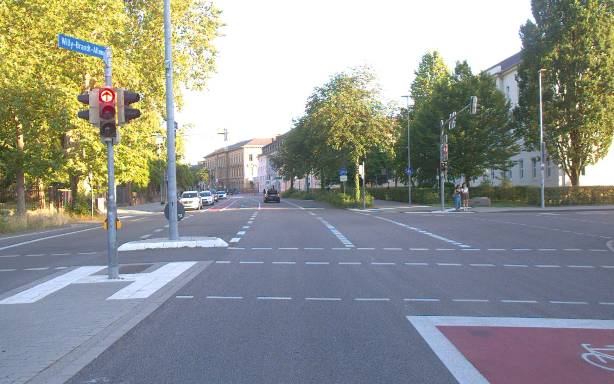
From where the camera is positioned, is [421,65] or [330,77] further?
[421,65]

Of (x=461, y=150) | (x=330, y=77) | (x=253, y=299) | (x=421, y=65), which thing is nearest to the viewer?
(x=253, y=299)

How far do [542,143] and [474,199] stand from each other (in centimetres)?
624

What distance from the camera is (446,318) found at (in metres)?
6.96

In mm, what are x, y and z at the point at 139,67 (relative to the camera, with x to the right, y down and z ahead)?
(-11139, -7928, 37640)

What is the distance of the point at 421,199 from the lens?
45.8 meters

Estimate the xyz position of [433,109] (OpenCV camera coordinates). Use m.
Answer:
(10.87, -6.74, 48.80)

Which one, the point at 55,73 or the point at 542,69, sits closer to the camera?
the point at 55,73

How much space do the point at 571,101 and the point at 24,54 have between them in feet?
112

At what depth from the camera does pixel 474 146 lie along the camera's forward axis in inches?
1751

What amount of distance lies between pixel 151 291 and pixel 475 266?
21.7 feet

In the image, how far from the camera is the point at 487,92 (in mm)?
46154

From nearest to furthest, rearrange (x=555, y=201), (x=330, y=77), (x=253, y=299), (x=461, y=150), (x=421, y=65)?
(x=253, y=299)
(x=555, y=201)
(x=461, y=150)
(x=330, y=77)
(x=421, y=65)

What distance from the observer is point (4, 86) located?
24.9 m

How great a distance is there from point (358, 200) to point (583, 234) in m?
25.1

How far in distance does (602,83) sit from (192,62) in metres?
28.4

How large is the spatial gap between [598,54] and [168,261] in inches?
1434

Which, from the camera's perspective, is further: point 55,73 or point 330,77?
point 330,77

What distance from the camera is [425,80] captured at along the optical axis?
2147 inches

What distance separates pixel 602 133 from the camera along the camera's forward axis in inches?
1573

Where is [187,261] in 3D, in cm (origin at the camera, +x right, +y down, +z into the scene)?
(-253, 140, 1196)

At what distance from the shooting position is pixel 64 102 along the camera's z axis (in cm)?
2638

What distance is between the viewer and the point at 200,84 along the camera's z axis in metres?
42.3
